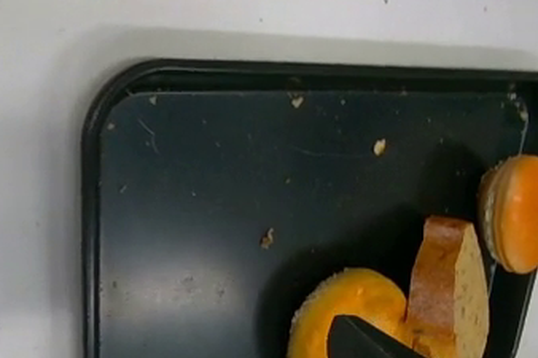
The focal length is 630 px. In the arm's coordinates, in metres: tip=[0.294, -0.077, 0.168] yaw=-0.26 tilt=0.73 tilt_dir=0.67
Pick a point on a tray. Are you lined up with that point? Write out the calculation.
Tray: at (239, 182)
Where the gripper would land if lowered straight down: (6, 193)
Gap right in the image ≈ 0.123 m
Gap up in the image ≈ -0.006 m
Image right, in the arm's axes = (cos(yaw), sin(yaw)) = (cos(-0.26), sin(-0.26)) = (0.966, -0.257)
Image up, in the arm's axes = (-sin(yaw), cos(yaw)) = (0.257, 0.966)
Move = gap right × image right + gap up × image up = 0.123 × (0.966, -0.257) + (-0.006) × (0.257, 0.966) = (0.117, -0.037) m
New position = tip + move = (0.294, -0.077) + (0.117, -0.037) = (0.411, -0.114) m
Length of the move = √(0.117² + (-0.037)²) = 0.123 m
Lined up (within 0.02 m)? 0.123 ≥ 0.02, so no
